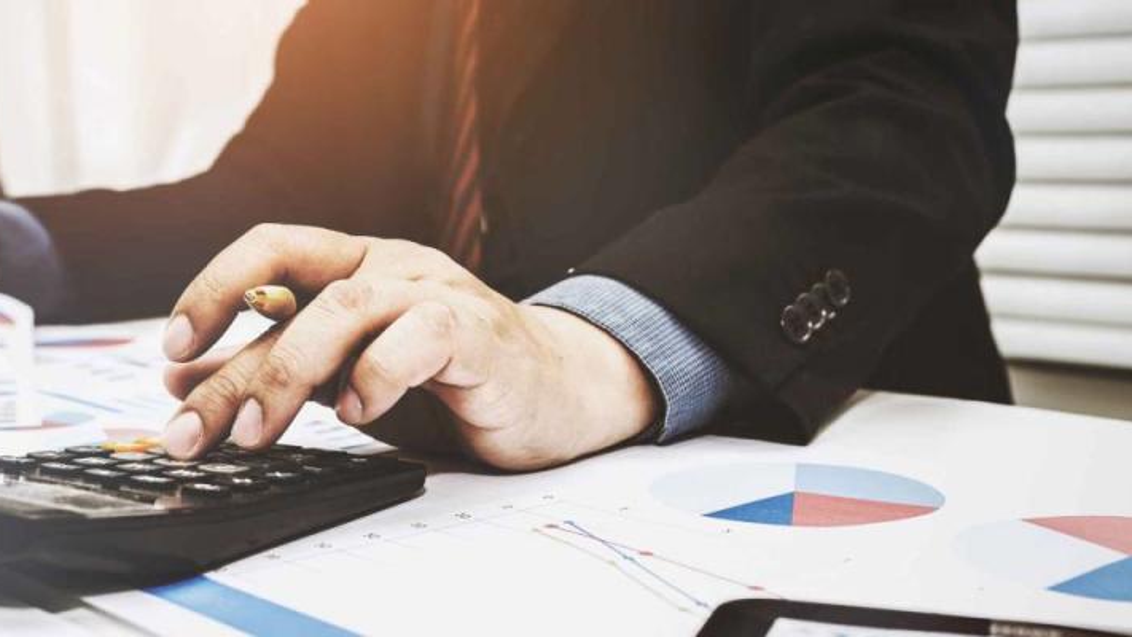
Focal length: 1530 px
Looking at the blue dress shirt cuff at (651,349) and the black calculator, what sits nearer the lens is the black calculator.
